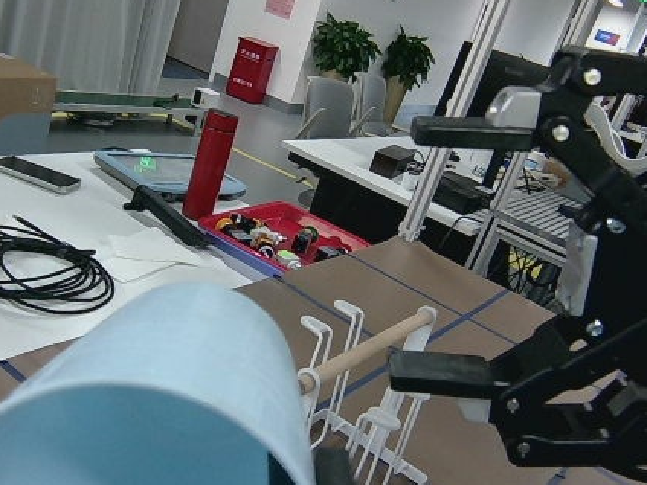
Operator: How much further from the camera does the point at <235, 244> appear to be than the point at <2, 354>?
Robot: Roughly 46.1 cm farther from the camera.
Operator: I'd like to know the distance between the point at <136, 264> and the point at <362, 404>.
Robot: Best guess: 48.9 cm.
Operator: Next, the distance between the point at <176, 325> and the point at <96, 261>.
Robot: Estimated: 97.1 cm.
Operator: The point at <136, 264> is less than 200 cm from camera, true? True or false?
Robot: true
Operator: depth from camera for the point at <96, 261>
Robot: Depth: 108.1 cm.
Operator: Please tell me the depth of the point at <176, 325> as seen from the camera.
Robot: I'd estimate 16.3 cm.
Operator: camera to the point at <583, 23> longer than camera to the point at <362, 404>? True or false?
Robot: true
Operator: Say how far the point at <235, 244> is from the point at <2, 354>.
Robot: Roughly 52.8 cm.
